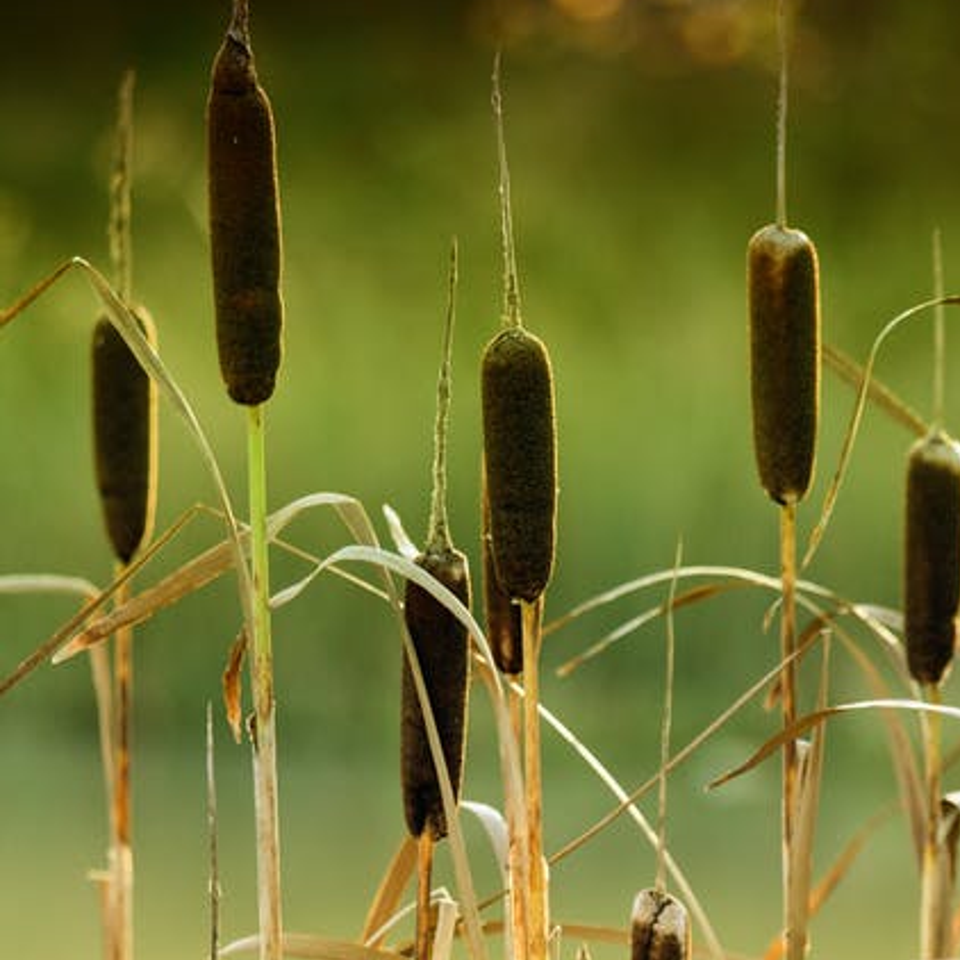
Q: Which has the larger depth value, the thin stalk at pixel column 119, row 847 or the dark brown cattail head at pixel column 244, row 214?
A: The thin stalk.
Q: Determine whether the cattail at pixel column 437, row 638 is narrower than 0.07 m.
A: Yep.
Q: What is the distance between the camera and the cattail at pixel column 437, row 638? No need to be exact.
A: 1.5 m.
